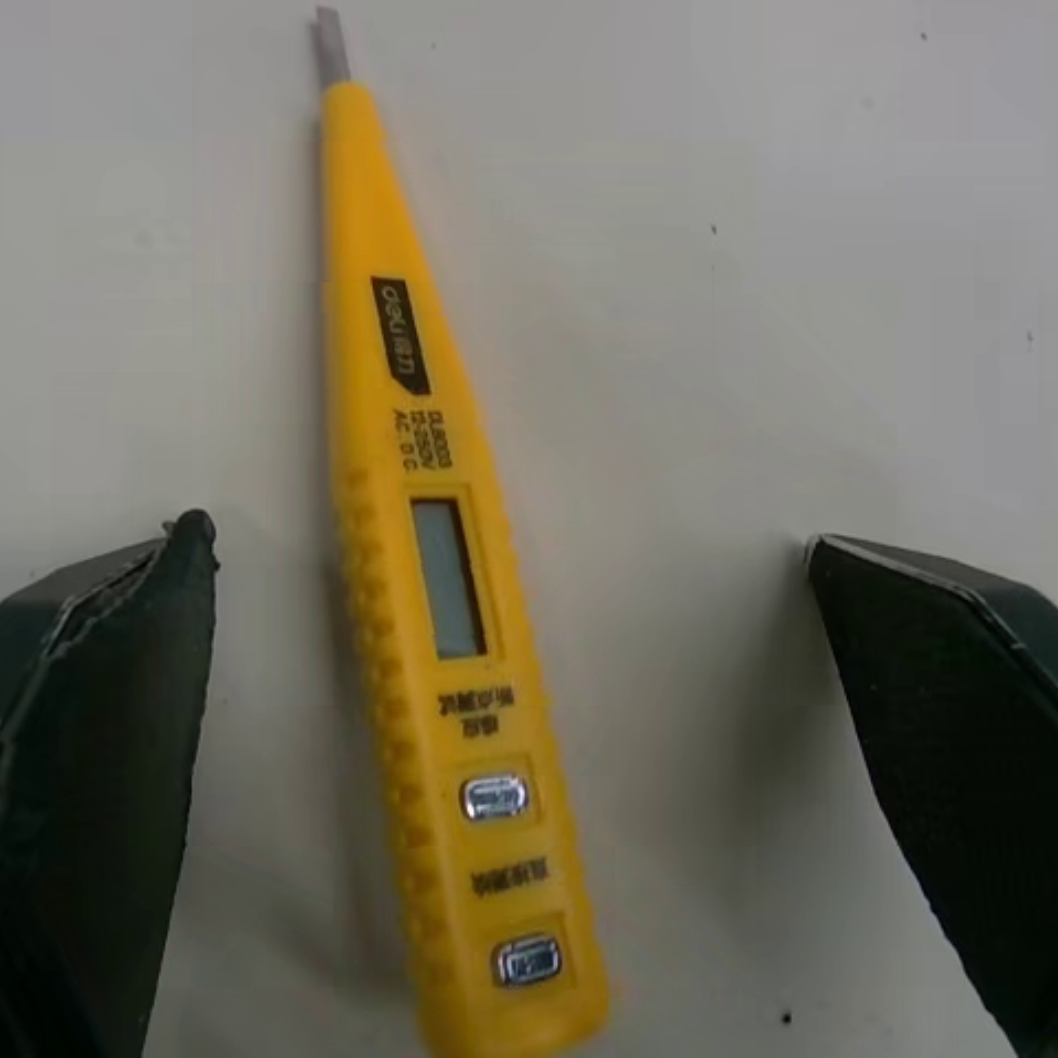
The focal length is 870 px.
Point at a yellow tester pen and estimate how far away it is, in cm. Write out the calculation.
Position in the image: (441, 642)
Edges: (344, 549), (504, 517)
Apparent size = √((504 − 344)² + (549 − 517)²) = 163 px
Actual size ≈ 1.8 cm
Depth = focal length × actual size / apparent size = 870 × 1.8 / 163 = 9.6 cm
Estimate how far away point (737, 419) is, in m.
0.110
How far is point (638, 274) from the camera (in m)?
0.113
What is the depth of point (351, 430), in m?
0.095
